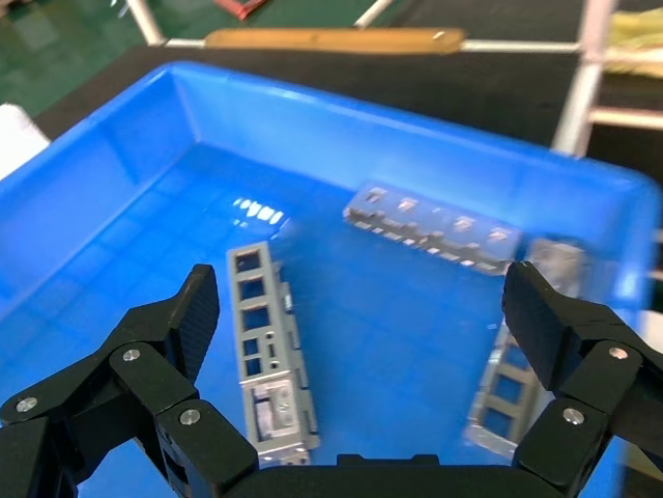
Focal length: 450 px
- depth of point (162, 176)
- 373mm
- How long would a straight line from point (162, 176) to point (645, 163) be?
- 1212mm
- Now find how far point (431, 143) is from point (383, 250).
- 78mm
- Is point (160, 153) further away from the camera than point (645, 163)?
- No
- distance from camera to point (626, 192)?
- 237mm
- What's the depth of point (431, 143) in this frame?
- 286mm
- what is distance of point (281, 247) to the camera
- 321mm
